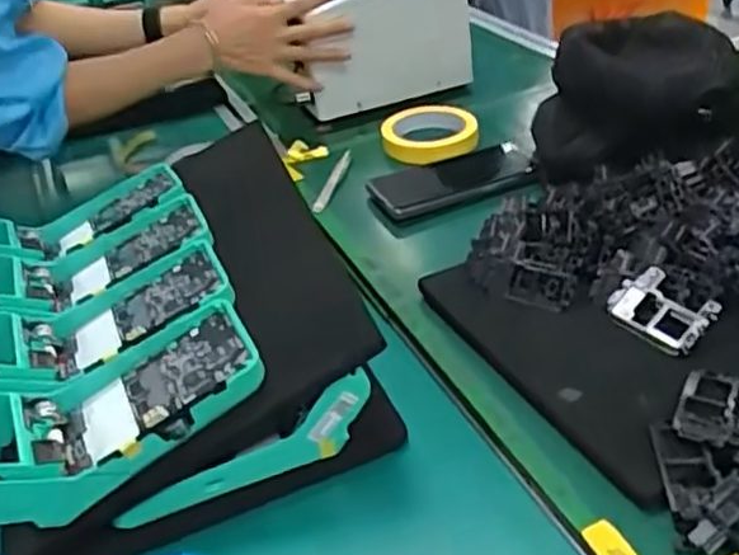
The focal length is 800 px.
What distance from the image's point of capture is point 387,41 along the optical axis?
98.0 centimetres

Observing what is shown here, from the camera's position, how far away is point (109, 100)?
902 mm

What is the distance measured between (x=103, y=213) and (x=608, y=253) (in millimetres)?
424

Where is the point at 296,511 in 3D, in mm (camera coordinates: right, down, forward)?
(-44, 142, 499)

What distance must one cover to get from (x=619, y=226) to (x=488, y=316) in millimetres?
128

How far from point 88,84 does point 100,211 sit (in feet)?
0.81

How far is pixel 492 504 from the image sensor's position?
483 mm

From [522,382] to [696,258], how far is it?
0.17 meters

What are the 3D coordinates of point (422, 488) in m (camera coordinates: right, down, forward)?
(0.033, 0.130, 0.502)

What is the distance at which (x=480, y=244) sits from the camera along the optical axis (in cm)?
62.8

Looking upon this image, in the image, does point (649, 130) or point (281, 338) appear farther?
point (649, 130)

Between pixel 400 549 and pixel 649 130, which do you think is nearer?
pixel 400 549

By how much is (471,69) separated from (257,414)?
2.290 feet

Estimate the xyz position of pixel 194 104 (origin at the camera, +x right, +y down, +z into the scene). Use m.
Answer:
(-0.235, -0.233, 1.071)

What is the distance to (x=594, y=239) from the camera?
0.60m

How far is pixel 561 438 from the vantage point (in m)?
0.48

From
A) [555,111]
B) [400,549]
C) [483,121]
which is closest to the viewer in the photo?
[400,549]

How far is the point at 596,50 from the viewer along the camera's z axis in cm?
74.0

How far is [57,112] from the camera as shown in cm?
82.5

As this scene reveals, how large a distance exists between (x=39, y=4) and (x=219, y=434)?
0.70 meters

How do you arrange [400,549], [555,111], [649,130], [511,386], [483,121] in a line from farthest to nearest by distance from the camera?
1. [483,121]
2. [555,111]
3. [649,130]
4. [511,386]
5. [400,549]

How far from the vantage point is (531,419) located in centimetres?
50.1

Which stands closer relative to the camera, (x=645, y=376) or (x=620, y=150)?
(x=645, y=376)
